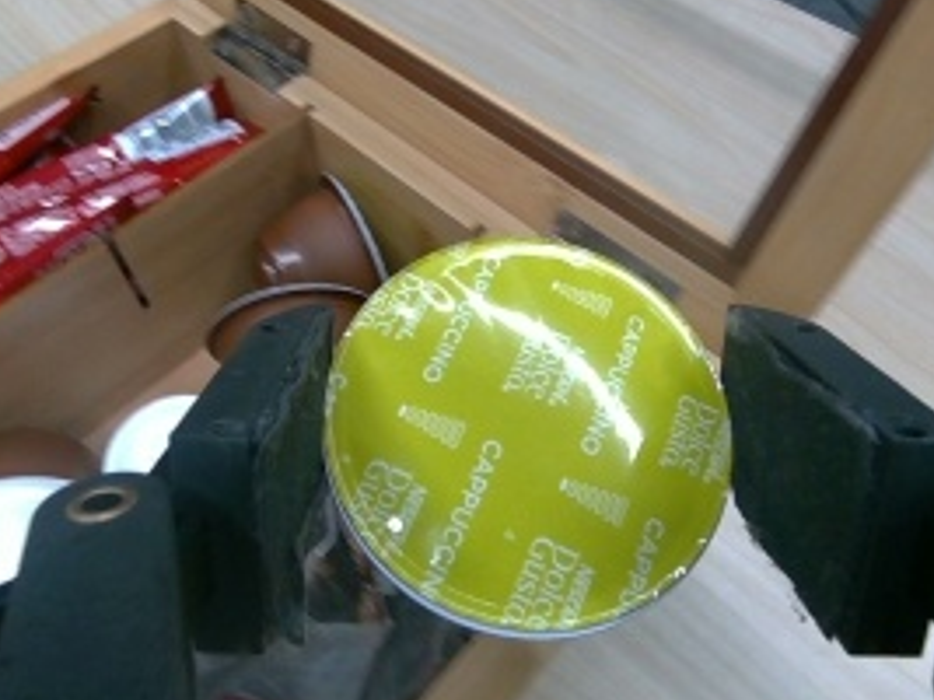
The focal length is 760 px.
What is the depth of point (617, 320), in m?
0.088
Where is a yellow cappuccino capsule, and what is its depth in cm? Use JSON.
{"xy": [526, 449], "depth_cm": 8.0}
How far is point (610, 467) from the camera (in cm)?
8.1
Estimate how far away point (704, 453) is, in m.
0.084
